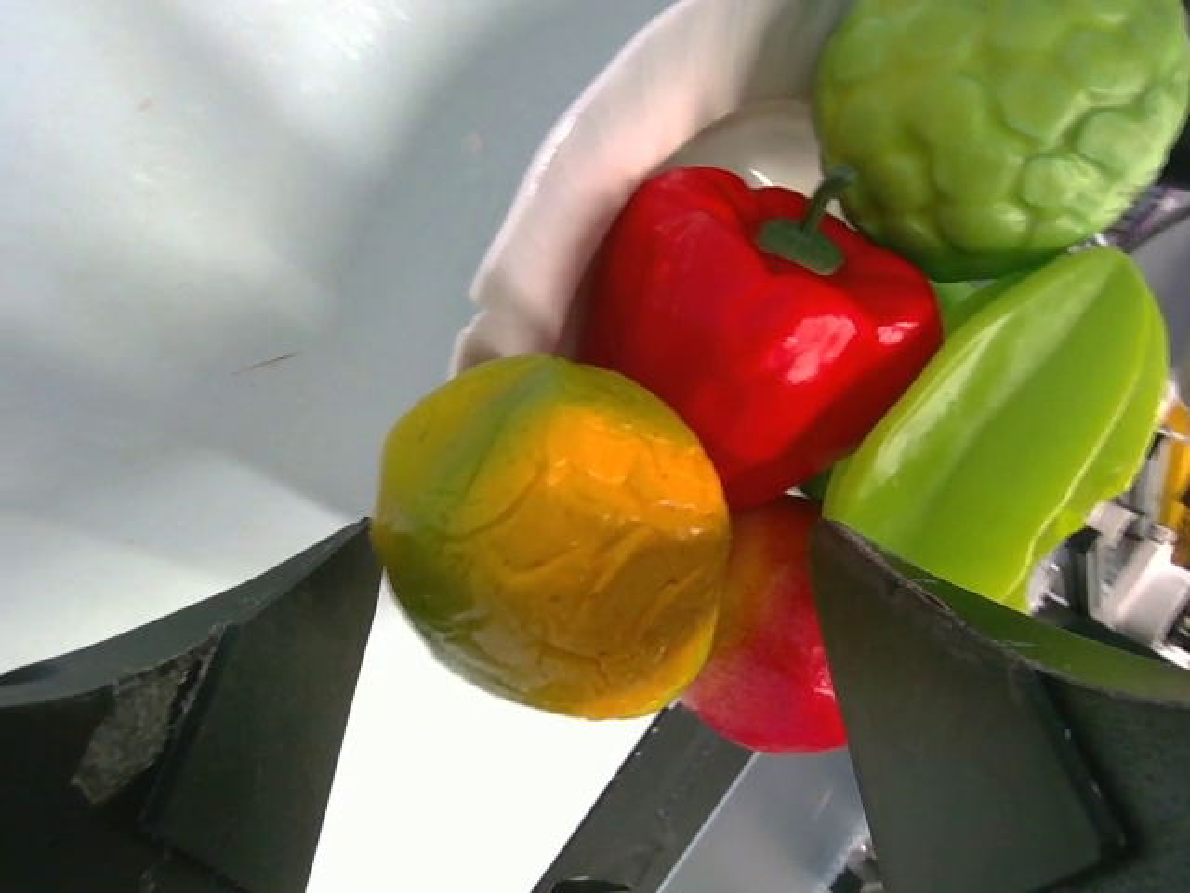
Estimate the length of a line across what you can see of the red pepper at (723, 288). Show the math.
Real size ≈ 7.4 cm
Opposite edges: (632, 197), (867, 432)
Size in pixels = sqrt((867 - 632)^2 + (432 - 197)^2) = 332 px
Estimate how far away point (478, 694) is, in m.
0.258
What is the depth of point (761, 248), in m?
0.158
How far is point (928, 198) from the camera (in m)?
0.152
